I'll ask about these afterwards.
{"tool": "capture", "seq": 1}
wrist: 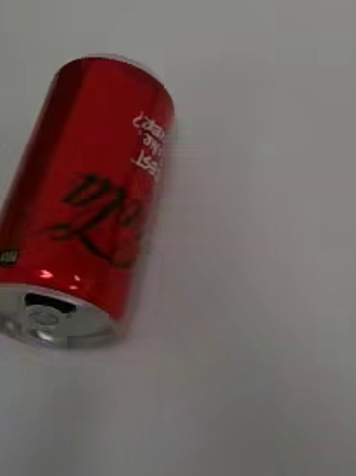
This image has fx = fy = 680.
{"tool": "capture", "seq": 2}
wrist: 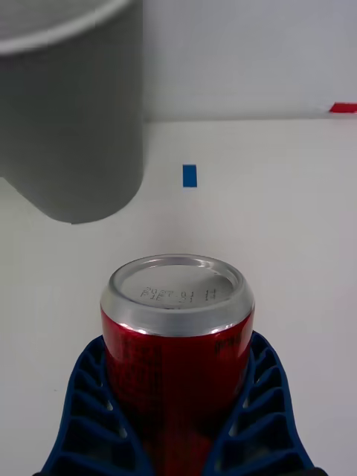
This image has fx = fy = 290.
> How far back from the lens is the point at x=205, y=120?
17.3 inches
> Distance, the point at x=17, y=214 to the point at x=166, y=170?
7.9 inches
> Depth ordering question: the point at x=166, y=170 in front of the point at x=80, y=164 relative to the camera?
no
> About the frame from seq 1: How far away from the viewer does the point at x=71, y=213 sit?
9.2 inches
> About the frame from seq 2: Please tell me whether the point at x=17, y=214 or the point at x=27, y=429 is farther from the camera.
the point at x=17, y=214
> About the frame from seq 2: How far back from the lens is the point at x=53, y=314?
12.3 inches
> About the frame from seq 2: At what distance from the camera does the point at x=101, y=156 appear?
10.4 inches
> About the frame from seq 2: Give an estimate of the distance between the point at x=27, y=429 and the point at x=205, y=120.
17.1 inches
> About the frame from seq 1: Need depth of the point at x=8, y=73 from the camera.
13.3 inches
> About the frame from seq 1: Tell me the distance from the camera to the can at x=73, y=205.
9.2 inches
